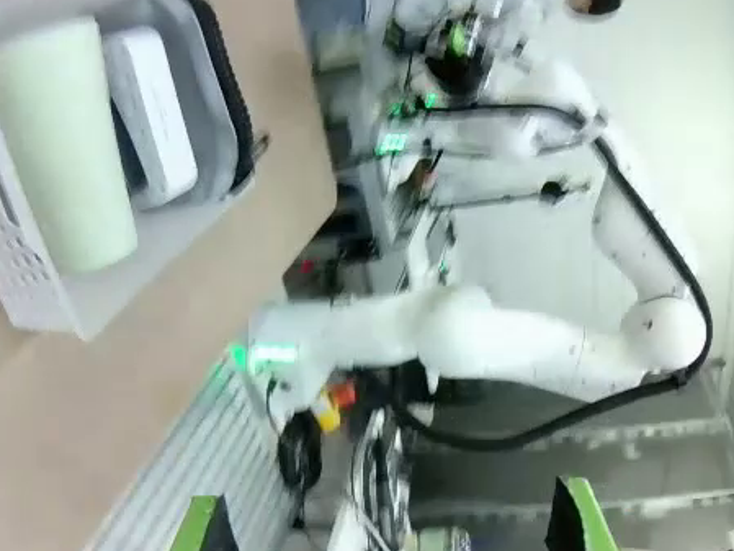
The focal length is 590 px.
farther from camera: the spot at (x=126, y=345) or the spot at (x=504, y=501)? the spot at (x=504, y=501)
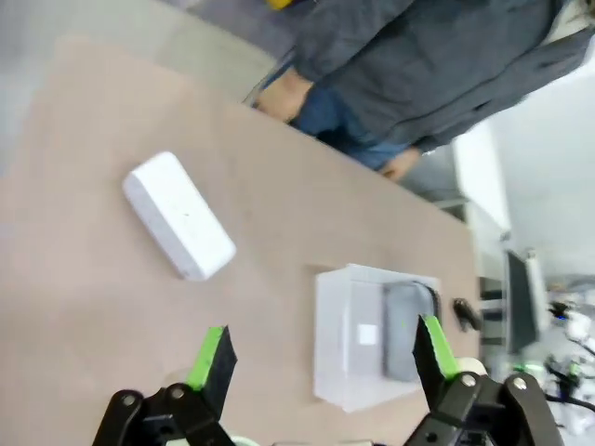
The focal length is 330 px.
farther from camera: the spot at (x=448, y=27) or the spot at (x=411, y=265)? the spot at (x=411, y=265)
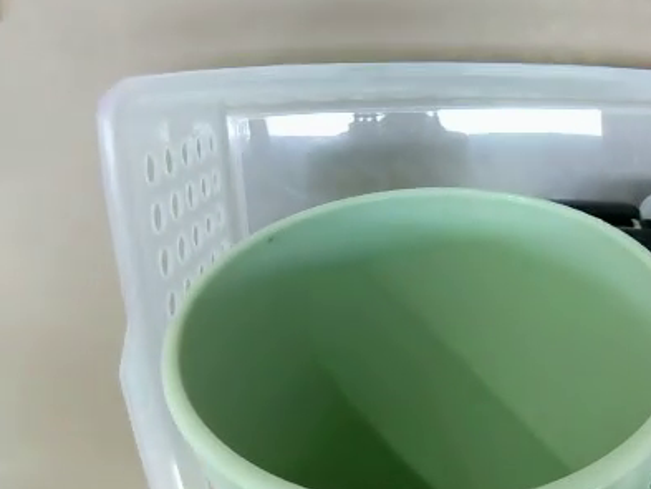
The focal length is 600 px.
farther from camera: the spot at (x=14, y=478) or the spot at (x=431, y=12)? the spot at (x=14, y=478)
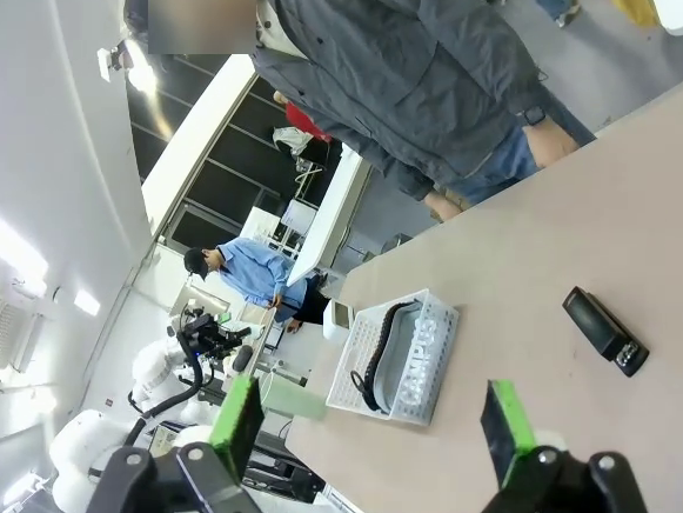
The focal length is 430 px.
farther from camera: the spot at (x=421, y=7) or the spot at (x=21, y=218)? the spot at (x=21, y=218)
